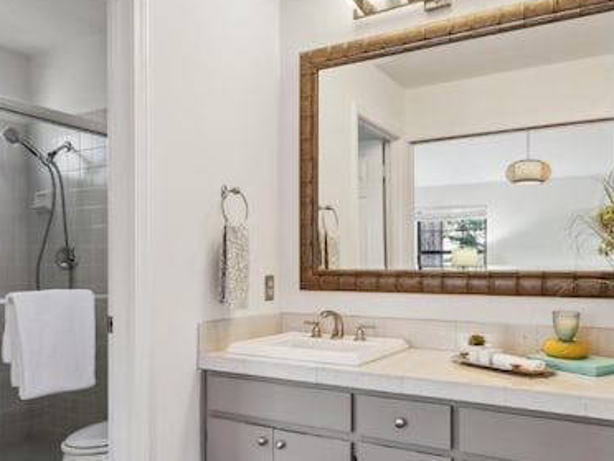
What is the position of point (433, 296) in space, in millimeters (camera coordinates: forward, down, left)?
(2328, 292, -555)

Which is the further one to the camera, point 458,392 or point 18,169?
point 18,169

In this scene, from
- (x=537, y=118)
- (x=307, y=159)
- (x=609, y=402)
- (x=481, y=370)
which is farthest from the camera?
(x=307, y=159)

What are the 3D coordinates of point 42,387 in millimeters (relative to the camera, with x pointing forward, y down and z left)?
(2578, 754, 1263)

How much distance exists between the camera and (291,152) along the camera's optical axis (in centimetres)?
275

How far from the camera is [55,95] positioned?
11.9 feet

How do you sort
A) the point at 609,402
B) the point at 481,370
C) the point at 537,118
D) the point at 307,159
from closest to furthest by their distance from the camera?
the point at 609,402 < the point at 481,370 < the point at 537,118 < the point at 307,159

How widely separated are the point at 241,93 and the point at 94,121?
132cm

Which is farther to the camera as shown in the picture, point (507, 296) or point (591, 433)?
point (507, 296)

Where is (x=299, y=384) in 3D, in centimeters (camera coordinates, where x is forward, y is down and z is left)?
(197, 57, 3)

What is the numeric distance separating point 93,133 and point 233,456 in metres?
2.20

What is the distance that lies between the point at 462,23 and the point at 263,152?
1056 millimetres

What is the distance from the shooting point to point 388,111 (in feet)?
8.22

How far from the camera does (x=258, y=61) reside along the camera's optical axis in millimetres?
2684

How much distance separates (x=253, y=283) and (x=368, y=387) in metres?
0.92

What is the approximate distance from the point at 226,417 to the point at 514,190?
1.48m

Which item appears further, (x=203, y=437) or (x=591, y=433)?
(x=203, y=437)

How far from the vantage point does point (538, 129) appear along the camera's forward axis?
2141mm

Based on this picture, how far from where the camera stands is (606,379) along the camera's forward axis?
1.65m

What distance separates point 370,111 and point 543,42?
2.55ft

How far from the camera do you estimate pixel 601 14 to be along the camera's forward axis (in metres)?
2.04

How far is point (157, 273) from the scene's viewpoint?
80.9 inches

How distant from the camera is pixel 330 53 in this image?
8.67 feet
